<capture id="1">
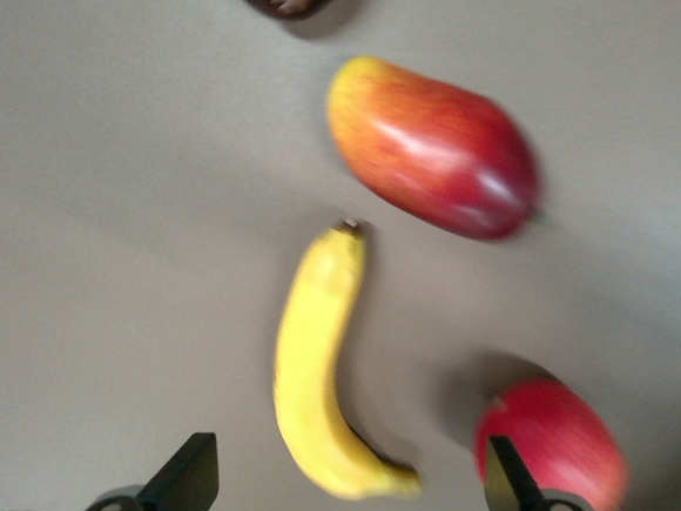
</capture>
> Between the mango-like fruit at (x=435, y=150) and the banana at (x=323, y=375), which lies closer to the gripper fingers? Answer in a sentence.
Between the mango-like fruit at (x=435, y=150) and the banana at (x=323, y=375), the end effector is closest to the banana.
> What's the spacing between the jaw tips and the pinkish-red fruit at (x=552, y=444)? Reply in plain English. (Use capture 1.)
Distance from the fingertips to the pinkish-red fruit at (x=552, y=444): 12 cm.
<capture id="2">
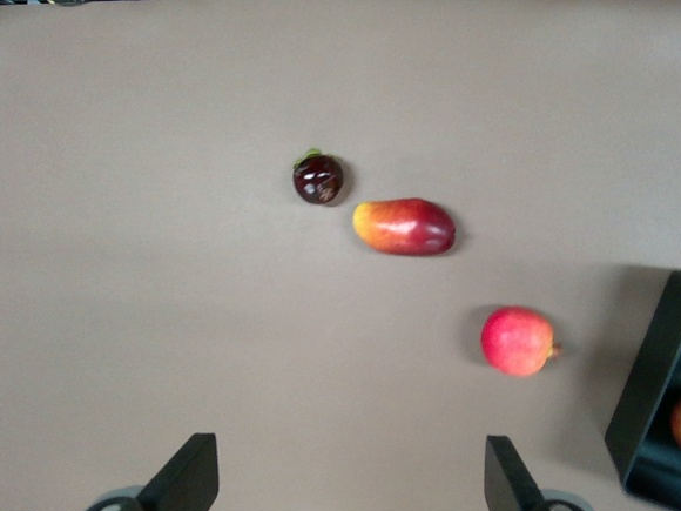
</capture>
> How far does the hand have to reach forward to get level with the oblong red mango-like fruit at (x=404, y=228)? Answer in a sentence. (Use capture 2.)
Along the tool axis, the oblong red mango-like fruit at (x=404, y=228) sits beyond the tool tip by 35 cm.
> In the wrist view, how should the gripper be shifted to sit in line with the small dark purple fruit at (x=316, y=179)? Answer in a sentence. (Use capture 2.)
You point straight at the small dark purple fruit at (x=316, y=179) after moving 6 cm left and 16 cm up.
